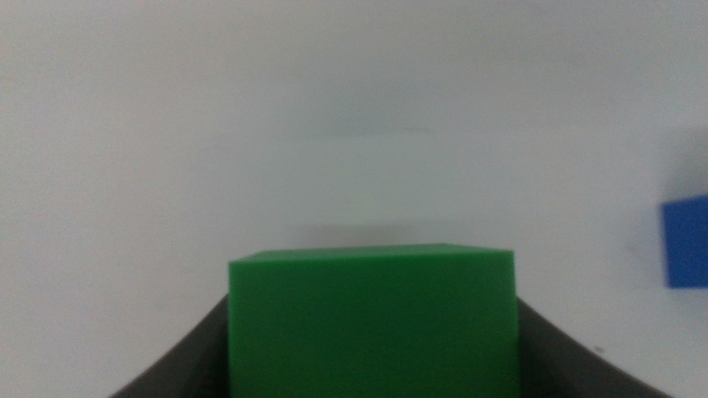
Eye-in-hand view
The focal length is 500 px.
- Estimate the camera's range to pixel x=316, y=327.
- 99 mm
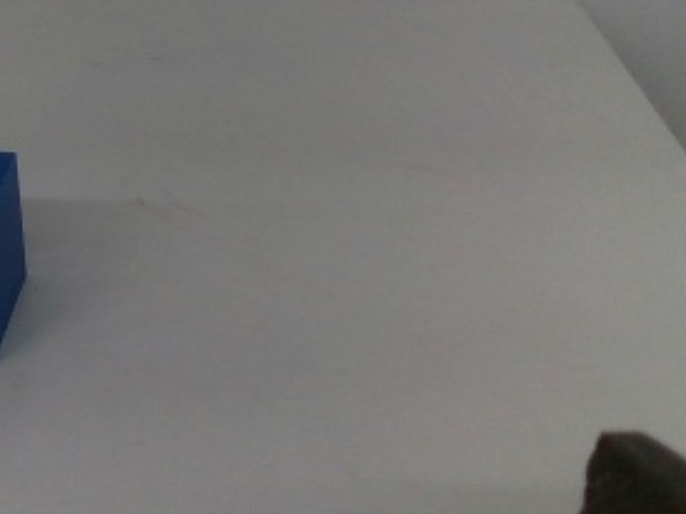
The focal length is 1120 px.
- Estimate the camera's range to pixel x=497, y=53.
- 588 mm
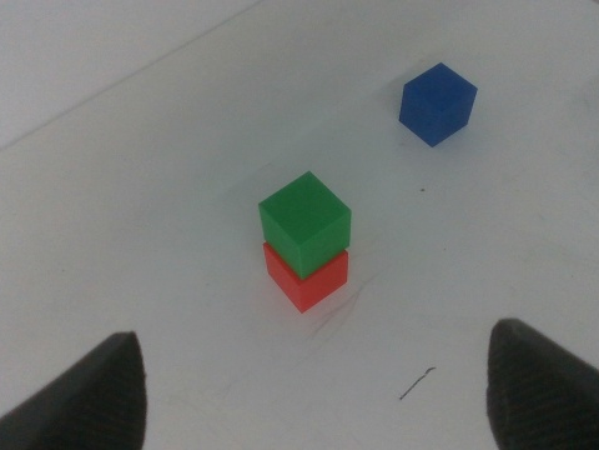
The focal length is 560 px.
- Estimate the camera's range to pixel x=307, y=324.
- 483 mm
